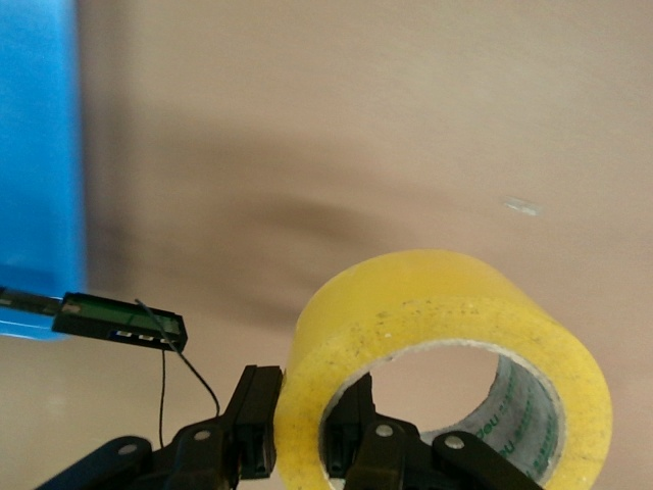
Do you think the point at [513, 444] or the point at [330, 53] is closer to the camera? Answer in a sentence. Comparing the point at [513, 444] with the point at [330, 53], the nearer to the camera is the point at [513, 444].
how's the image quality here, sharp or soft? It's a bit soft and grainy, but the main objects are still easy to make out.
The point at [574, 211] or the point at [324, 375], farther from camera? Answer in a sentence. Between the point at [574, 211] and the point at [324, 375], the one lying at greater depth is the point at [574, 211].
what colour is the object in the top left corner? Bright blue
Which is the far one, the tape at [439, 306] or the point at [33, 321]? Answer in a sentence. As for the tape at [439, 306] and the point at [33, 321], the farther away is the point at [33, 321].
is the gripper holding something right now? Yes, a roll of tape
